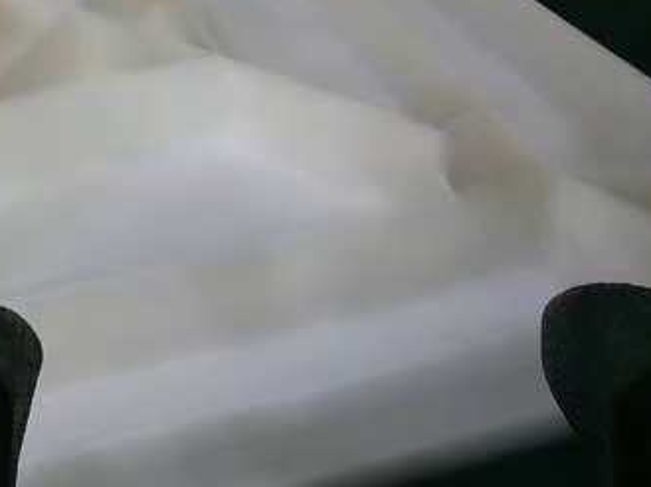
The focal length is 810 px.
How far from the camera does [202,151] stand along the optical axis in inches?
10.83

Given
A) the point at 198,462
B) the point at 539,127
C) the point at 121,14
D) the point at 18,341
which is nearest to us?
the point at 18,341

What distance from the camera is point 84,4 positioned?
33.8 centimetres

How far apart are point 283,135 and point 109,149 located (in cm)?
6.0

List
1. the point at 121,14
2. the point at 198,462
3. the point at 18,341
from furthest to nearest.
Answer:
the point at 121,14 → the point at 198,462 → the point at 18,341

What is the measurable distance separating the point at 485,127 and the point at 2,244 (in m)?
0.149

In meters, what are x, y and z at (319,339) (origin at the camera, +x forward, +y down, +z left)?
(0.195, 0.023, 0.002)

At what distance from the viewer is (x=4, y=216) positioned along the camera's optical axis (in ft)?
0.838

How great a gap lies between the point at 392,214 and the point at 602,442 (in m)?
0.150

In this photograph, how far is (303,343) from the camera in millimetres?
194

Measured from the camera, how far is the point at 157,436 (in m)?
0.175

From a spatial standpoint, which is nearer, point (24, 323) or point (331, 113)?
point (24, 323)

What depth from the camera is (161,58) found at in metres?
0.296

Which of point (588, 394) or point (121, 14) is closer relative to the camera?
point (588, 394)

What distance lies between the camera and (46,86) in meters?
0.291

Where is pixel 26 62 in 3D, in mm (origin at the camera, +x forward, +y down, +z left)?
(300, -69, 114)

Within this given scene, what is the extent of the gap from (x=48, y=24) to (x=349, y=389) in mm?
223

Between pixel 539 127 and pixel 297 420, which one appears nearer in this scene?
pixel 297 420

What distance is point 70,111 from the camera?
27.2cm

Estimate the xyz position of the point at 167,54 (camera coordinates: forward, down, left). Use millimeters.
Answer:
(296, -69, 59)

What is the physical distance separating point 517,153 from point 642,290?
0.133m

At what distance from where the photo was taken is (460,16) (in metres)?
0.302

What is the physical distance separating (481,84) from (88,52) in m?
0.149
